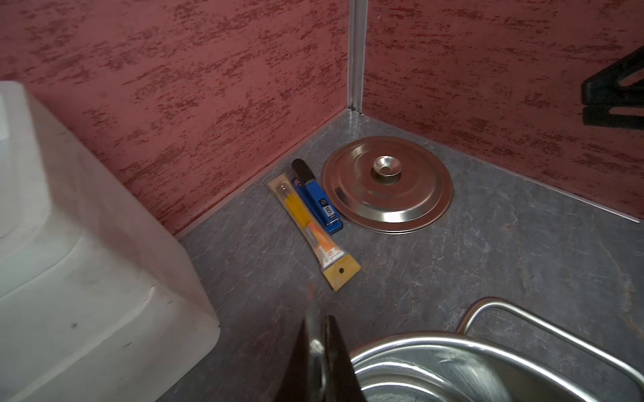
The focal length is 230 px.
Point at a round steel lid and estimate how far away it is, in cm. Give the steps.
Pixel: (385, 180)
Opposite edges: (329, 157), (444, 211)
Size in pixels = √((444 - 329)² + (211 - 157)²) = 127 px
Physical size ≈ 25.7 cm
Depth = focal length × physical size / size in pixels = 230 × 25.7 / 127 = 46.5 cm
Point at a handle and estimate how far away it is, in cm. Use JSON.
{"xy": [575, 341], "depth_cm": 14.6}
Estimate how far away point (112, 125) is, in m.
0.31
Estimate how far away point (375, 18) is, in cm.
54.4
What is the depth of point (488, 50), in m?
0.44
